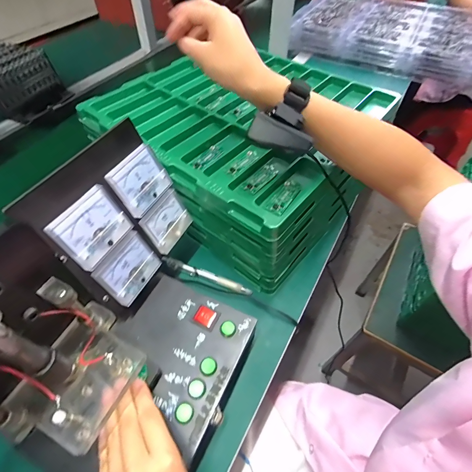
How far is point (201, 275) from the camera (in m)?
0.423
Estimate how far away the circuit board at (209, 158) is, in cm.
40.2
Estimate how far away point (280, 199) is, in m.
0.354
